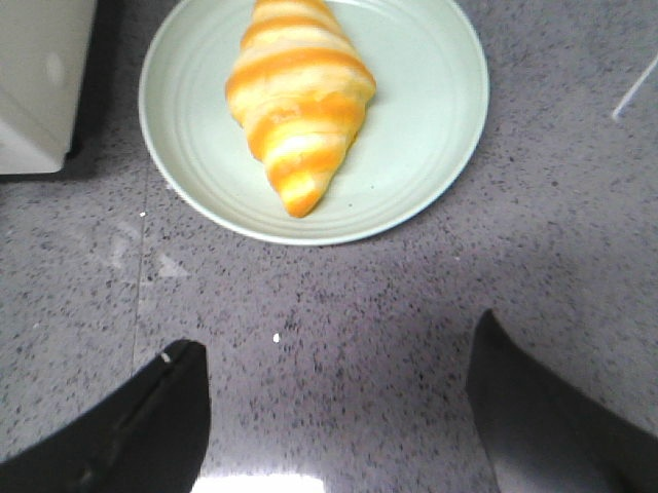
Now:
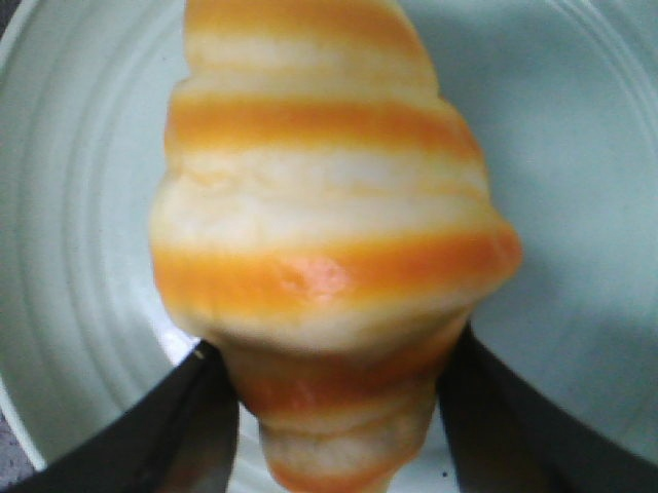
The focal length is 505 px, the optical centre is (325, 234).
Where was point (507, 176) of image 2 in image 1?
[381, 78]
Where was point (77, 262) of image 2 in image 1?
[187, 109]
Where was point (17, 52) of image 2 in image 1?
[177, 19]
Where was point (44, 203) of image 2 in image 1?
[177, 82]
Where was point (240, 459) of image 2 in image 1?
[256, 193]
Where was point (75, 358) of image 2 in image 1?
[183, 144]
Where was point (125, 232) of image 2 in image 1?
[209, 100]
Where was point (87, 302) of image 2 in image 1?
[190, 125]
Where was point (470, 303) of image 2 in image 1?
[351, 85]
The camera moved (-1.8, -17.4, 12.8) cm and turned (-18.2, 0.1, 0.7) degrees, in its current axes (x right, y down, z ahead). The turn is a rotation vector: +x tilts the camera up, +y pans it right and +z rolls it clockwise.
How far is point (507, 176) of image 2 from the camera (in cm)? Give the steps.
Match in image 1: (381, 78)
Lens distortion: small
With the camera's turn undone = (381, 78) rotated by (18.2, -0.1, -0.7) degrees = (386, -125)
Shift in y = -125 − 176 = -301 px
Pixels from centre = -125 − 234 = -359 px
Depth = (focal length × move down − pixels from centre × move ahead) / shift = (505 × (-17.4) − (-359) × 12.8) / (-301) = (-8787 − (-4595.2)) / (-301) = -4191.8 / (-301) = 13.9 cm
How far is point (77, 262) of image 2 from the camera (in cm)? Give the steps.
Match in image 1: (187, 109)
Lens distortion: small
With the camera's turn undone = (187, 109) rotated by (18.2, -0.1, -0.7) degrees = (163, -81)
Shift in y = -81 − 262 = -343 px
Pixels from centre = -81 − 234 = -315 px
Depth = (focal length × move down − pixels from centre × move ahead) / shift = (505 × (-17.4) − (-315) × 12.8) / (-343) = (-8787 − (-4032)) / (-343) = -4755 / (-343) = 13.9 cm
